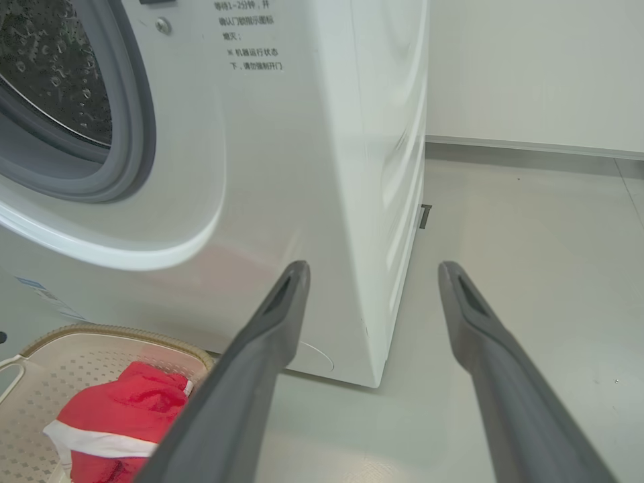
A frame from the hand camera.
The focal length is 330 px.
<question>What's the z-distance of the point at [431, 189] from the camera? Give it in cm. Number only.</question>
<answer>73.3</answer>
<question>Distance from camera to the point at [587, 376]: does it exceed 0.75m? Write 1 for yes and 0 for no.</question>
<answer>0</answer>
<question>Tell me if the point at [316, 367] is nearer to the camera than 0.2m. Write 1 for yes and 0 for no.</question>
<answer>0</answer>
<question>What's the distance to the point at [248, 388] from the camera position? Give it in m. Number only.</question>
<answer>0.063</answer>
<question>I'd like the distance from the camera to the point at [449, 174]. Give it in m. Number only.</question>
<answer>0.759</answer>
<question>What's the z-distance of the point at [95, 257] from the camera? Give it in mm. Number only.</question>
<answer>384</answer>
